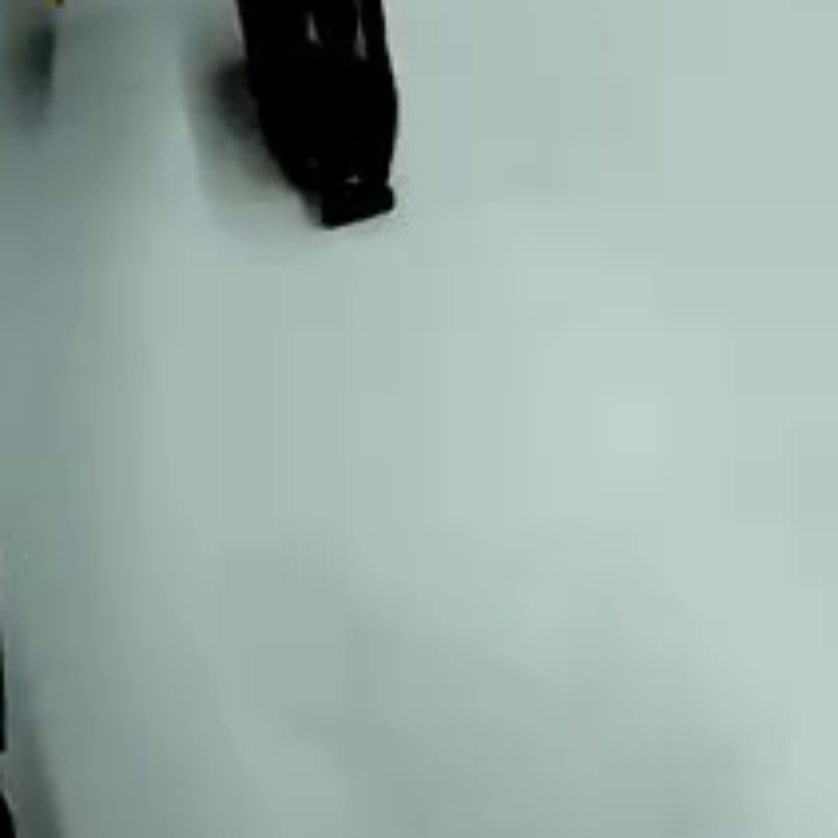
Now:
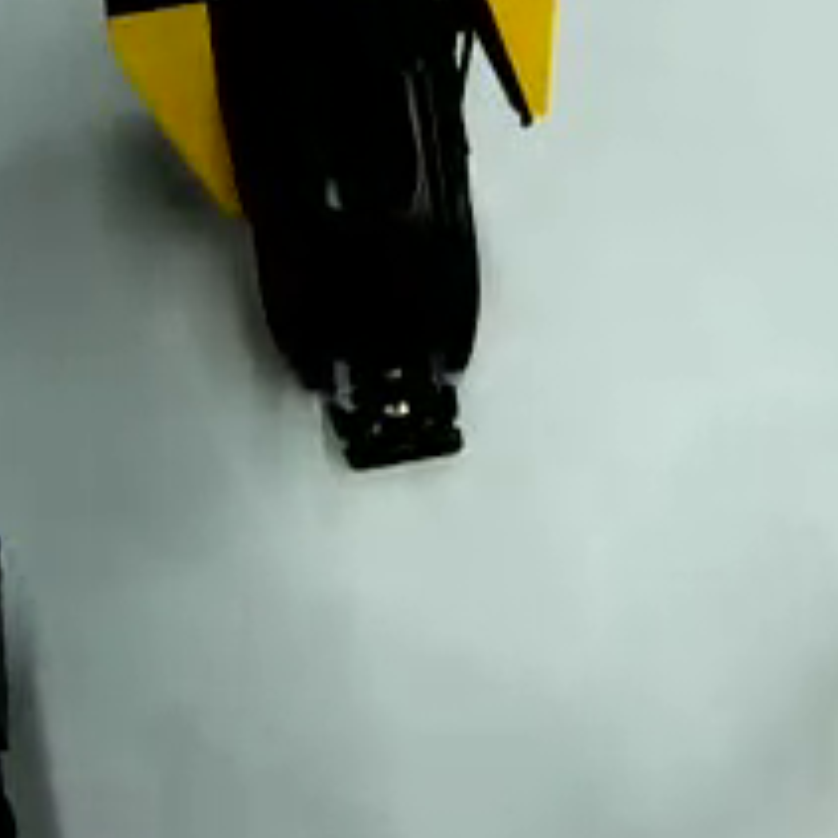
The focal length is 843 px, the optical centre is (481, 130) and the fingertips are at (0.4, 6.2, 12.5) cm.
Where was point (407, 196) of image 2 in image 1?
[353, 41]
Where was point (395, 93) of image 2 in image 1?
out of view
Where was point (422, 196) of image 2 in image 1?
[361, 44]
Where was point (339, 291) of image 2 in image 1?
[313, 105]
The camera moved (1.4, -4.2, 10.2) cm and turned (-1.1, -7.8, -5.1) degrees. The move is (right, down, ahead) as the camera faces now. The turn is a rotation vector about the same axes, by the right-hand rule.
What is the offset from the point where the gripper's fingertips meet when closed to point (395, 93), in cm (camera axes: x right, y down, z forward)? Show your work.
In image 1: out of view, so can't triangulate
Estimated depth ≈ 14.6 cm
Right of the camera = (x − centre x) × depth / focal length = (395 − 481) × 14.6 / 843 = -1.5 cm
Down from the camera = (y − centre y) × depth / focal length = (93 − 130) × 14.6 / 843 = -0.6 cm
Offset = (right, down, depth) − fingertips = (-1.5, -0.6, 14.6) − (0.4, 6.2, 12.5) = (-1.9, -6.8, 2.1) cm
Between the fingers? no
